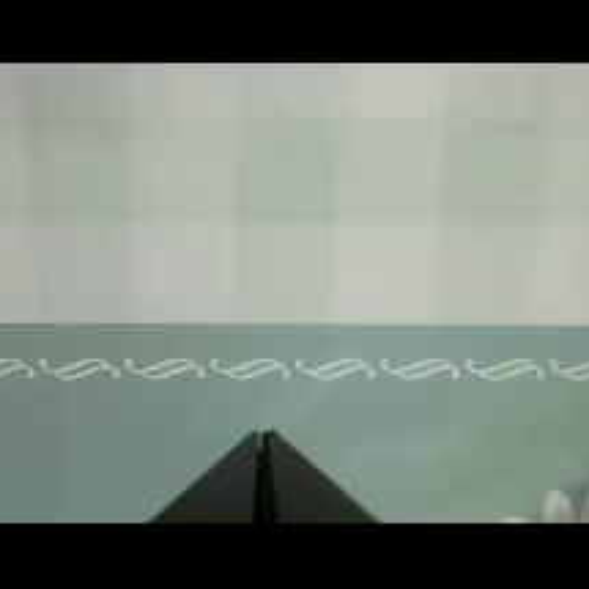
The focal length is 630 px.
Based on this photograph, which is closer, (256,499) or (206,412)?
(256,499)

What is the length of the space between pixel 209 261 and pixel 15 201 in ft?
0.27

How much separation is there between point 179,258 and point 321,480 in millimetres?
134

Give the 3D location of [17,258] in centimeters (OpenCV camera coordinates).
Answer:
(-11.4, -1.5, 25.3)

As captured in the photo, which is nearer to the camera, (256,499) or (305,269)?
(256,499)

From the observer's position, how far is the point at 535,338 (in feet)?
0.91

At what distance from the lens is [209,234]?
258mm

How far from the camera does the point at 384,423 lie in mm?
281

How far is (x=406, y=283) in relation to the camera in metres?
0.27

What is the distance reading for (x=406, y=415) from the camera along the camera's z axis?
0.922 feet

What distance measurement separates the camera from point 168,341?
267 mm

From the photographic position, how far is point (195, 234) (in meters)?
0.26

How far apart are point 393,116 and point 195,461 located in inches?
6.69

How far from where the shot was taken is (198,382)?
272 millimetres

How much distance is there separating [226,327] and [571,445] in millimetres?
165

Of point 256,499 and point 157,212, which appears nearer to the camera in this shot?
point 256,499

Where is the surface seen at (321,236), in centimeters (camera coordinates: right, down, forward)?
(1.1, -2.4, 26.2)

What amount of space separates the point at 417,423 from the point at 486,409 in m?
0.03

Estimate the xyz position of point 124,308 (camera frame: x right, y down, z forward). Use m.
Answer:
(-0.072, 0.006, 0.262)

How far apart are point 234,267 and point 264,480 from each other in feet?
0.36

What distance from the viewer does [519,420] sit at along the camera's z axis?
0.28 meters
